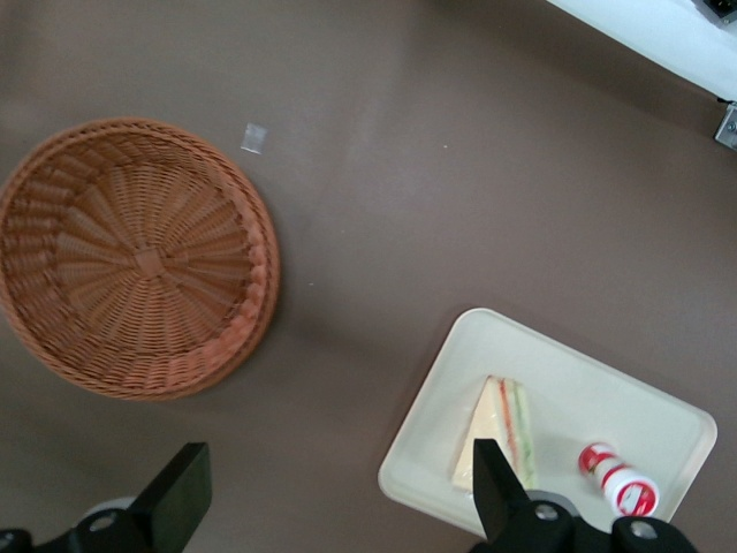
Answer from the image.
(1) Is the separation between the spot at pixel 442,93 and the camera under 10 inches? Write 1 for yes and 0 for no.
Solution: 0
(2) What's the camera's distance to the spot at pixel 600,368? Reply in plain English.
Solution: The z-distance from the camera to the spot at pixel 600,368 is 21.8 inches.
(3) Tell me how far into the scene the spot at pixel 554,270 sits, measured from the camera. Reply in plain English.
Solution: The photo places the spot at pixel 554,270 at a depth of 21.2 inches.
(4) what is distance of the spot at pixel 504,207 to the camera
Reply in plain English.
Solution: The spot at pixel 504,207 has a depth from the camera of 20.7 inches.
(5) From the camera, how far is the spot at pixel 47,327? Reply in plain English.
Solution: Relative to the camera, the spot at pixel 47,327 sits at a depth of 18.9 inches.
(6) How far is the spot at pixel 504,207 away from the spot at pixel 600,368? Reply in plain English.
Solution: The spot at pixel 600,368 lies at a distance from the spot at pixel 504,207 of about 9.2 inches.
